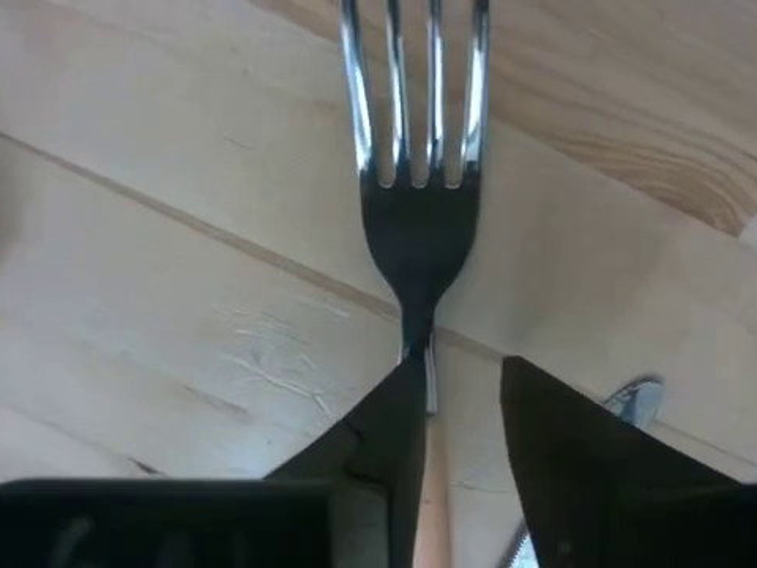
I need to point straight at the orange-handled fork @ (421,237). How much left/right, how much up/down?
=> 9 millimetres left; 30 millimetres up
